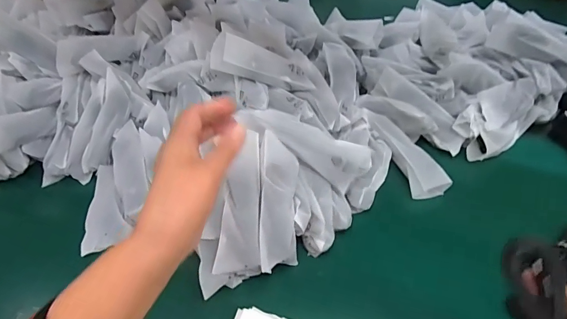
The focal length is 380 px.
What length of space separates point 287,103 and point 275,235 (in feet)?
0.62

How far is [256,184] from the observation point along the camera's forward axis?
0.42m

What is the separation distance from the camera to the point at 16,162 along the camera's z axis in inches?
20.61

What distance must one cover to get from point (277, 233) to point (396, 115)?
241 mm

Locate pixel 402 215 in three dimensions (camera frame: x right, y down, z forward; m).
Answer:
(0.152, 0.071, 0.487)

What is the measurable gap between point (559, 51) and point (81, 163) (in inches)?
27.58

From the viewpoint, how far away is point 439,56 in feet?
1.79

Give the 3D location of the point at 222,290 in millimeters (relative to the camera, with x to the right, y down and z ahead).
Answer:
(-67, 144, 419)

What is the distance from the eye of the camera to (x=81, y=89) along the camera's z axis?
0.56m

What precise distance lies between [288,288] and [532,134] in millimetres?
398

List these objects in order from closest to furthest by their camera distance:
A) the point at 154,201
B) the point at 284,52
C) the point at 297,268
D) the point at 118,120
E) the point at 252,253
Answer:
the point at 154,201, the point at 252,253, the point at 297,268, the point at 118,120, the point at 284,52

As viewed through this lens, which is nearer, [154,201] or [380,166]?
[154,201]

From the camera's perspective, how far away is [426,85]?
1.739ft

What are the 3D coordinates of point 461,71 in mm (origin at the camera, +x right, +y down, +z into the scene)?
(243, -120, 519)

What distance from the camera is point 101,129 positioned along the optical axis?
508mm

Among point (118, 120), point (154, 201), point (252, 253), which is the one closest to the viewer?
point (154, 201)

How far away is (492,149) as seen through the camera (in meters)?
0.50

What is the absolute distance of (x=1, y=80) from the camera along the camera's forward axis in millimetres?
542

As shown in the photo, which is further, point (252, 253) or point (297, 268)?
point (297, 268)

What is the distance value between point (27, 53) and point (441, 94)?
597 mm

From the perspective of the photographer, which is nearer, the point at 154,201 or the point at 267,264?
the point at 154,201

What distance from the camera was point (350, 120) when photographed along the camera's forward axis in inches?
21.14

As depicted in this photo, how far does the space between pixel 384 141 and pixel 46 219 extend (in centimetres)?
52.0
